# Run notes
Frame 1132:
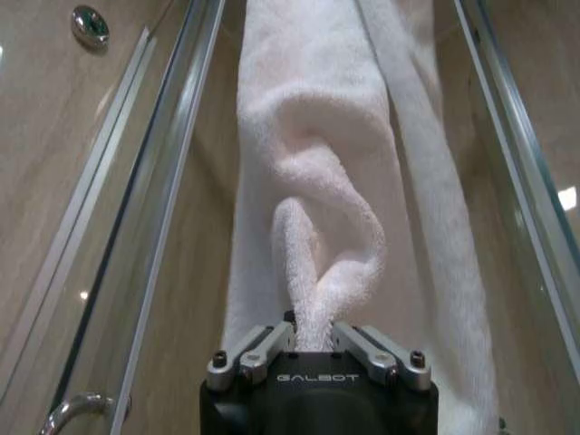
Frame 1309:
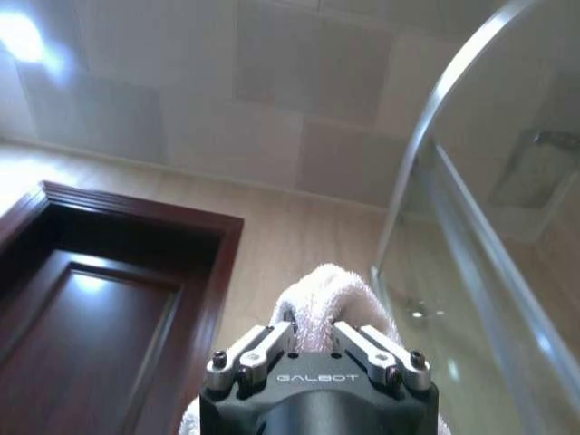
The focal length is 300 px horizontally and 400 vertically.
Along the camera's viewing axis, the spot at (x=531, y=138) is 67.5 centimetres out.
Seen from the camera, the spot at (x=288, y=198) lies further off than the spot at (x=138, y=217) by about 45.2 centimetres.
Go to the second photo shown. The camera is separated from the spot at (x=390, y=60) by 89.1 centimetres.
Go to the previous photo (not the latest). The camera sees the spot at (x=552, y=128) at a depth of 91.6 centimetres.
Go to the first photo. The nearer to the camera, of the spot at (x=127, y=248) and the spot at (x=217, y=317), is the spot at (x=127, y=248).
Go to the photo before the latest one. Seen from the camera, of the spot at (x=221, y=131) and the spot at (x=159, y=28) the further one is the spot at (x=221, y=131).
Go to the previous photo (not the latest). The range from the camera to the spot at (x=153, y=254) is 34.5 centimetres.
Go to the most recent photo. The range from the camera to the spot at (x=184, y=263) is 69.9 centimetres.
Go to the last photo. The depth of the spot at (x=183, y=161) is 99.5 centimetres.
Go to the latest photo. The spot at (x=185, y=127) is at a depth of 95.6 centimetres.
